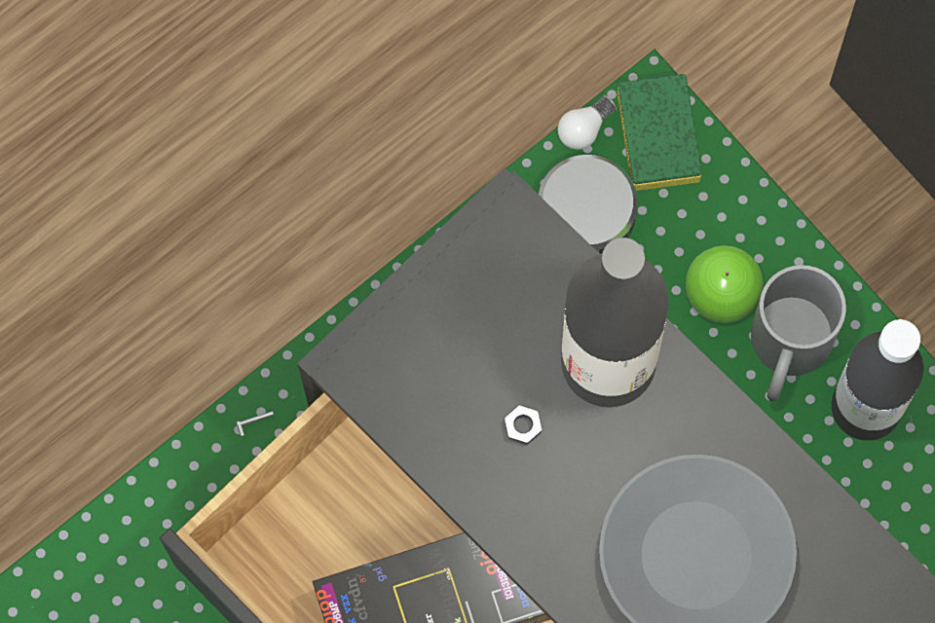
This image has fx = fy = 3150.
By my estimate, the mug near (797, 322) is 267 cm from the camera.
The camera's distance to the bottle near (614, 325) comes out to 229 cm.
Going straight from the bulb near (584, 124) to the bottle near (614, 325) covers 43 cm.
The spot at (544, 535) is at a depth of 247 cm.
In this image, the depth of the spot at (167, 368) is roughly 339 cm.
